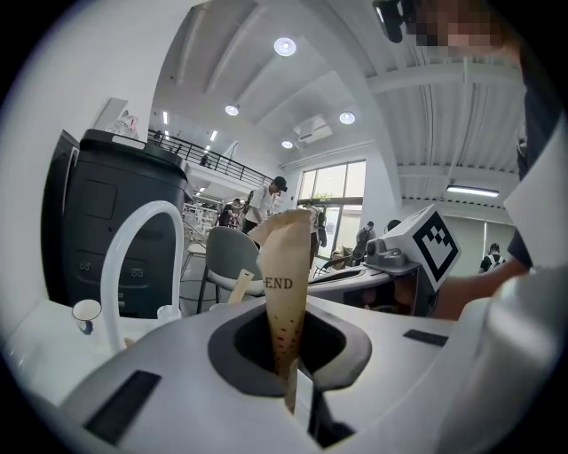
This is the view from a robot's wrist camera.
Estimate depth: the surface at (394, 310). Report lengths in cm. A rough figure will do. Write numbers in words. ten centimetres
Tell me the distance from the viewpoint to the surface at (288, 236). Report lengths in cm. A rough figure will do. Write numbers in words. eight centimetres
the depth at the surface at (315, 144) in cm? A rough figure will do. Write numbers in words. five hundred fifty centimetres
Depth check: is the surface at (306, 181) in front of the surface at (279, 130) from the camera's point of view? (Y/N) N
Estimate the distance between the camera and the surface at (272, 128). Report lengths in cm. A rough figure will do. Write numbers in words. five hundred one centimetres
